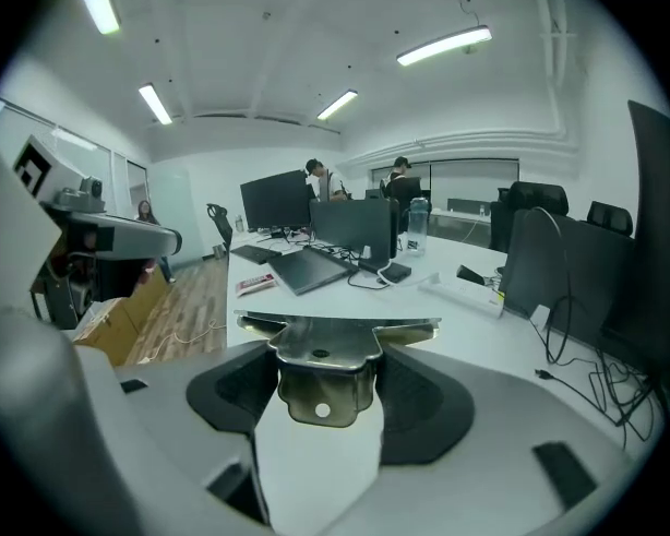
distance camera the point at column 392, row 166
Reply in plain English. The z-distance from the camera to the point at column 392, row 166 is 12.0 ft.
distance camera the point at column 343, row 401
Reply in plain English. The z-distance from the camera to the point at column 343, row 401 is 0.3 ft.
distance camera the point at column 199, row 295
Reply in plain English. The z-distance from the camera to the point at column 199, row 295 is 6.3 ft.
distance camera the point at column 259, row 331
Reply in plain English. The z-distance from the camera to the point at column 259, row 331 is 0.4 ft.
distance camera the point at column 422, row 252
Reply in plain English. The z-distance from the camera to the point at column 422, row 252 is 2.2 ft.
